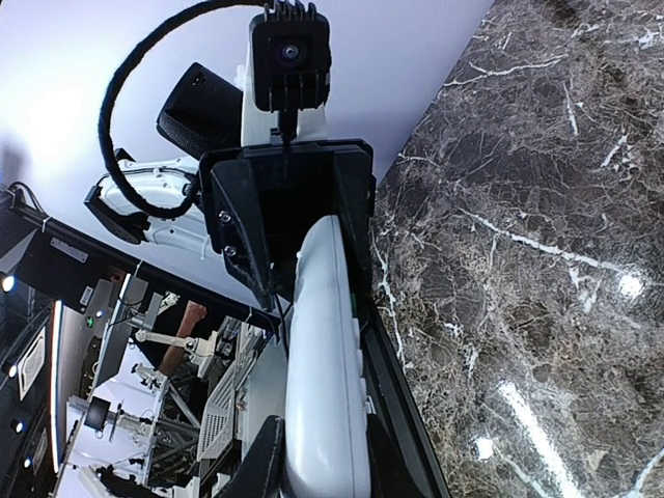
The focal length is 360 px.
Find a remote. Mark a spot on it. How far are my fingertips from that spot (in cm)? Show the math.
Where the fingertips would meet: at (323, 430), depth ≈ 9.4 cm
Remote: at (329, 354), depth ≈ 9.0 cm
Ahead = object depth - fingertip depth = 9.0 - 9.4 = -0.4 cm
Right of the fingertips ≈ 0.1 cm
Down from the fingertips ≈ -2.5 cm
Total distance = √(ahead² + right² + down²) = √((-0.4)² + 0.1² + (-2.5)²) = 2.5 cm
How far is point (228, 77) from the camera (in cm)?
58.5
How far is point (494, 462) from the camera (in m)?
0.23
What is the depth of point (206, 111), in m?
0.23
